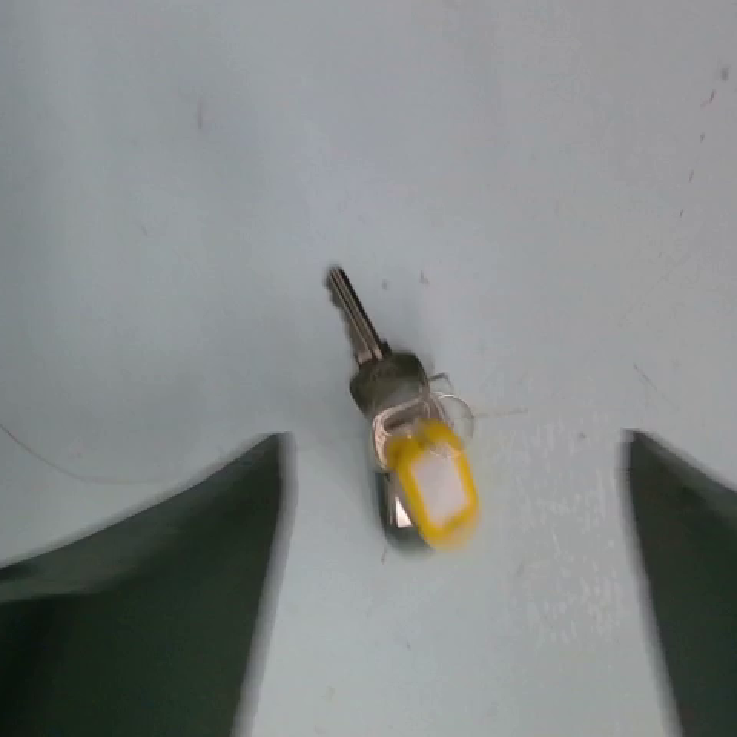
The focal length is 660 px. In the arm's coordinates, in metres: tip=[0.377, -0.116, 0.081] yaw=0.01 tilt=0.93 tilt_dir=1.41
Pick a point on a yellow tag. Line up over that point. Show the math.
Yellow tag: at (426, 453)
Going straight down, the gripper lands at: (420, 438)
Error right in the image ≈ 0.002 m
Error up in the image ≈ -0.004 m
Image right, in the arm's axes = (cos(yaw), sin(yaw)) = (cos(0.01), sin(0.01)) = (1.000, 0.010)
Image up, in the arm's axes = (-sin(yaw), cos(yaw)) = (-0.010, 1.000)
Move = error right · image right + error up · image up = 0.002 · (1.000, 0.010) + (-0.004) · (-0.010, 1.000) = (0.002, -0.004) m
New position = tip + move = (0.377, -0.116) + (0.002, -0.004) = (0.379, -0.120) m
Length of the move = √(0.002² + (-0.004)²) = 0.004 m
Lined up to begin with (within 0.02 m)? 0.004 < 0.02, so yes
